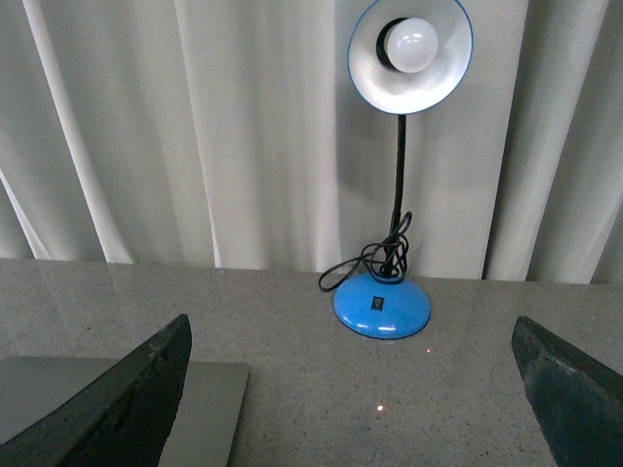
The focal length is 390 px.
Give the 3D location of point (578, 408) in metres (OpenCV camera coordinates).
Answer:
(0.053, 0.035, 0.077)

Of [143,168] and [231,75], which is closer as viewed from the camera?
[231,75]

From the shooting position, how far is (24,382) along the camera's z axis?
438 millimetres

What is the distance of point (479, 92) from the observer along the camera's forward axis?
0.475 meters

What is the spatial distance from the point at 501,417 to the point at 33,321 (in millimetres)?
602

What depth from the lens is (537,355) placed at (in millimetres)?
89

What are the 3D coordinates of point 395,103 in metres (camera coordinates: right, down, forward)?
(0.083, -0.129, 0.388)

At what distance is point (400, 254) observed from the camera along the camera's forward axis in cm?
59.4

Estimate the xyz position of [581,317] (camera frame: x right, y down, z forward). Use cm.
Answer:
(37.7, 11.7, 54.0)

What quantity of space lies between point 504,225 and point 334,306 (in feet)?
0.913

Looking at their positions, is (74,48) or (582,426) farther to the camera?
(74,48)

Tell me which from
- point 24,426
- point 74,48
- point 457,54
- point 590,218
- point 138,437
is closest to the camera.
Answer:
point 138,437

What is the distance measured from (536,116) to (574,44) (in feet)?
0.278

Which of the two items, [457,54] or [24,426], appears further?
[24,426]

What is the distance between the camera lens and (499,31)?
0.437 m

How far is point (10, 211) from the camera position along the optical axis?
0.643 m

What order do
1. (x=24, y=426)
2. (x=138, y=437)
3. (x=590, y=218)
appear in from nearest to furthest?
(x=138, y=437) < (x=24, y=426) < (x=590, y=218)

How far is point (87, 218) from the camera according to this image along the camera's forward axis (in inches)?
25.57

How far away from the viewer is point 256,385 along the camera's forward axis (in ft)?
1.445

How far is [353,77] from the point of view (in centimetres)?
37.3

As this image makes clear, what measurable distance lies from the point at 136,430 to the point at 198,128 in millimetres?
503

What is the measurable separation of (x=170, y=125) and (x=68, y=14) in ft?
0.556

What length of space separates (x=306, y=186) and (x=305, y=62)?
0.172m
